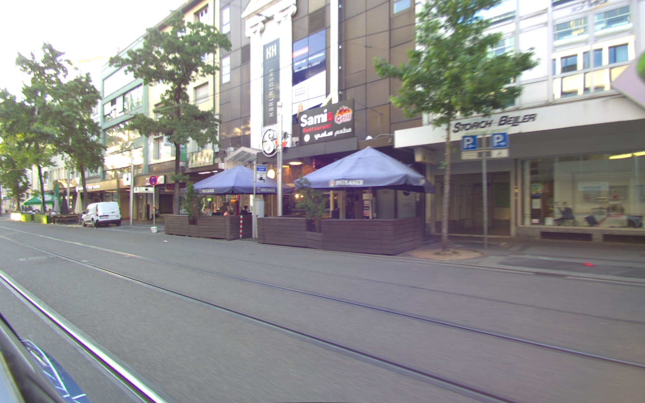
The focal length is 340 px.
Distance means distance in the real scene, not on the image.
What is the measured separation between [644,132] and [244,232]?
14.2 m

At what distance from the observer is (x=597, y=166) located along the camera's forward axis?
11.2 m

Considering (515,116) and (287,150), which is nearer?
(515,116)

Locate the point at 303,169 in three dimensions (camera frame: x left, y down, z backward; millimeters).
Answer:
(735, -1603, -17590)

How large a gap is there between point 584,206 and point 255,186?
1267 centimetres

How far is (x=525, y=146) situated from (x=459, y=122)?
124 inches

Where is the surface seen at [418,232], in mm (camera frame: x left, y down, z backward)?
(-3172, 997, -10523)

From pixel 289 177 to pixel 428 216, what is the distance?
8205mm

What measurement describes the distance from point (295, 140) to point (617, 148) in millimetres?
12555

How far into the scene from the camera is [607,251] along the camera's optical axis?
9.15m

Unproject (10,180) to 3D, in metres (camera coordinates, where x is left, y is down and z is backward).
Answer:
(41.83, -2.58, -45.70)

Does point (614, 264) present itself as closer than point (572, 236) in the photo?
Yes

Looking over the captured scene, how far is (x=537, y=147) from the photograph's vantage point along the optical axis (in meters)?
11.6

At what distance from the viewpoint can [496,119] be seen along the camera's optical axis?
9914 mm

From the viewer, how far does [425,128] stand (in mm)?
11352

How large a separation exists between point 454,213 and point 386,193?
362 cm

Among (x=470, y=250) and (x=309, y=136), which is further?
(x=309, y=136)

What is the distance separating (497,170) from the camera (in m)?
12.3

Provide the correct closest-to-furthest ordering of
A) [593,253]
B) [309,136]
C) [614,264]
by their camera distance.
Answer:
[614,264], [593,253], [309,136]

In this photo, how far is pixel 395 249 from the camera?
9349 millimetres

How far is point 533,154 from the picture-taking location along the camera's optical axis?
11.7m

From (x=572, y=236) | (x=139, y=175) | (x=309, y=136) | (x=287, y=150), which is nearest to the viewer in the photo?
(x=572, y=236)

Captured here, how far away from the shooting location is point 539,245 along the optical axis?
416 inches
